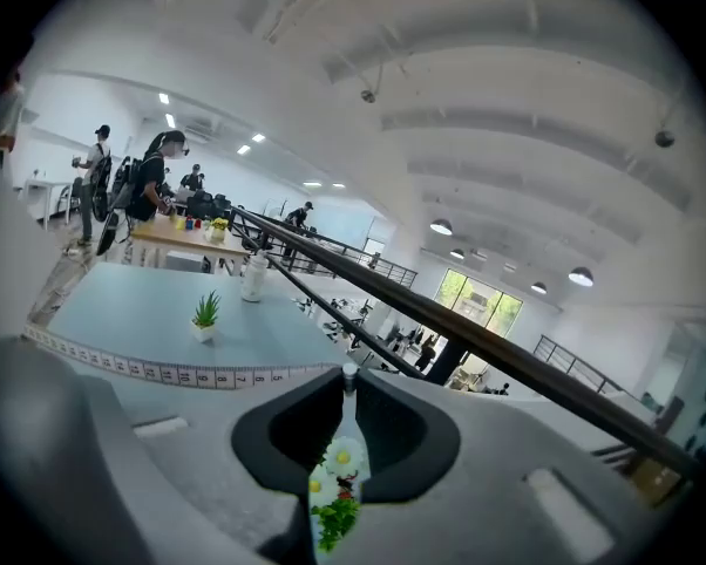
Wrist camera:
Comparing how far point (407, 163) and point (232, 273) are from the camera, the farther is point (407, 163).
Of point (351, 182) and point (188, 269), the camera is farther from point (351, 182).
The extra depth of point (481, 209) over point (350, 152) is 0.8 meters.
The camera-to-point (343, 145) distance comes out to 2.8 meters.
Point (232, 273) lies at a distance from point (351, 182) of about 3.0 meters.
